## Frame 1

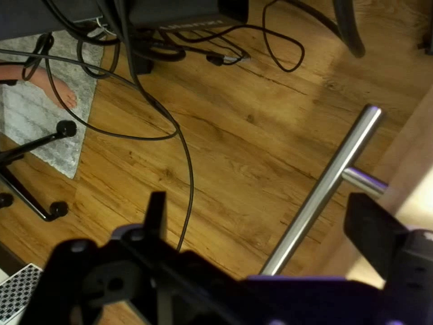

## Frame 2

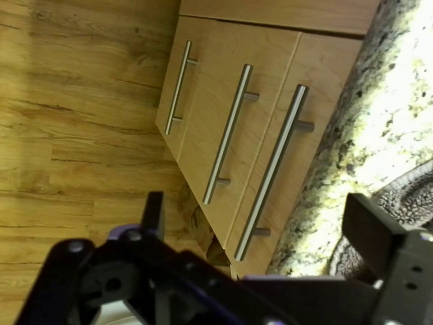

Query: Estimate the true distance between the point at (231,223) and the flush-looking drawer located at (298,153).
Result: 15.0cm
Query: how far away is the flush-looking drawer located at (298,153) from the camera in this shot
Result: 36.1cm
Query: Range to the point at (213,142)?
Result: 58.8cm
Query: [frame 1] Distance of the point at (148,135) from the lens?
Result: 118.5cm
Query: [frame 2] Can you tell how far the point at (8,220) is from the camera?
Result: 111.6cm
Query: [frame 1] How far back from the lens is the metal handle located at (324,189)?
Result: 19.4cm
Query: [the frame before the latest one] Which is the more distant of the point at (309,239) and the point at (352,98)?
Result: The point at (309,239)
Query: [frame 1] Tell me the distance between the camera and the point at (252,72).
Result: 100.6cm
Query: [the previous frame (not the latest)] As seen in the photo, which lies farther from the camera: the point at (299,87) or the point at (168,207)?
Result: The point at (168,207)
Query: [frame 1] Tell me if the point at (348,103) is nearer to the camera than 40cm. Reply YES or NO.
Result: NO
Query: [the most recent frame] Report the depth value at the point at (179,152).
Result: 76.7cm
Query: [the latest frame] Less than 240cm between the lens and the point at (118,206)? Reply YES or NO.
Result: YES
